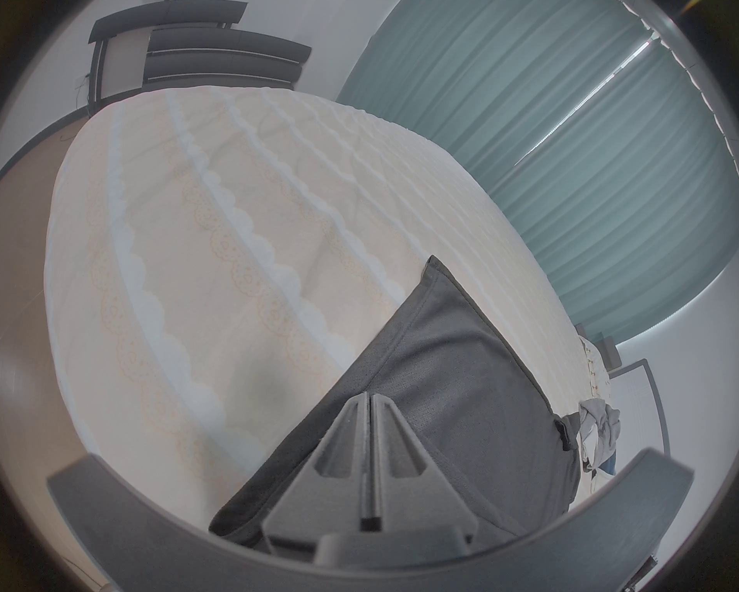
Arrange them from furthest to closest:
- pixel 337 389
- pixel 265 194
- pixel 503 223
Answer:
pixel 503 223
pixel 265 194
pixel 337 389

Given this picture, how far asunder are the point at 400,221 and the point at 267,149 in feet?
0.590

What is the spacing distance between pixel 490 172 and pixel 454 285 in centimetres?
141.0

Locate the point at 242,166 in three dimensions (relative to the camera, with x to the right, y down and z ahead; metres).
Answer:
(-0.119, -0.122, 0.149)

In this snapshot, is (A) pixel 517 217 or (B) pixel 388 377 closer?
(B) pixel 388 377

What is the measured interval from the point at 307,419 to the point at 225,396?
4.4cm

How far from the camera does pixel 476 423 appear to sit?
0.141m

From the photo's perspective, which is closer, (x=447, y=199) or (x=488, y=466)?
(x=488, y=466)

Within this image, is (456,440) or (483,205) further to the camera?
(483,205)

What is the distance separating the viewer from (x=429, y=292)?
194 mm

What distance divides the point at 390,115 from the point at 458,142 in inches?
24.91

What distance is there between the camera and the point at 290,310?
118mm

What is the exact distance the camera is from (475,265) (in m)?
0.308

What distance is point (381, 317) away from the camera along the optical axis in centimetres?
15.6

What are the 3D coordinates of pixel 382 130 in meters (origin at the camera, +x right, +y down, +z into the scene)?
(0.035, -0.446, 0.448)

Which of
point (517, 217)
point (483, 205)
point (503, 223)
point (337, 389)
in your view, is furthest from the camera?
point (517, 217)

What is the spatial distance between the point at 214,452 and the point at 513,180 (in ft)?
5.406

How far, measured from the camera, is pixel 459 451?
0.391ft

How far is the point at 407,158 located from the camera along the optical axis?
16.22 inches

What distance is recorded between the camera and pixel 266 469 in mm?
69

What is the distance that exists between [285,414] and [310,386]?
2.0 centimetres

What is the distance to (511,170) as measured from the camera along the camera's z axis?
40.31 inches

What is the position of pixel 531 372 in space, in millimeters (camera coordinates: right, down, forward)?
(244, 115, 241)
